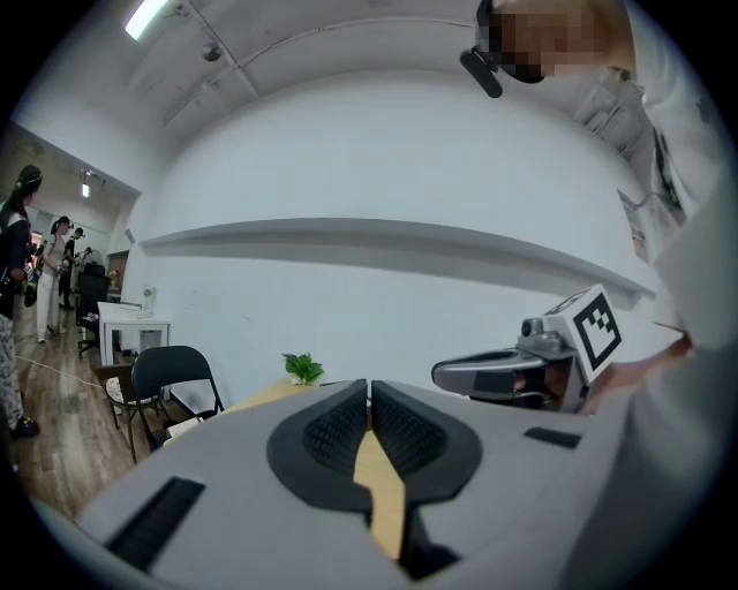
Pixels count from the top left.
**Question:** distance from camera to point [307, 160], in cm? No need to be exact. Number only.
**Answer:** 77

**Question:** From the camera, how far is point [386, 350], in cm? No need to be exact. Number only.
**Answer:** 75

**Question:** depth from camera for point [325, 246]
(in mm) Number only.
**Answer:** 859

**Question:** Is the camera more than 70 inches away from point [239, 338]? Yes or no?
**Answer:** no

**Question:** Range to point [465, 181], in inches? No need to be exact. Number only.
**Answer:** 24

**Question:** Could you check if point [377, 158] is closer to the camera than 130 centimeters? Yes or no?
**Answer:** yes

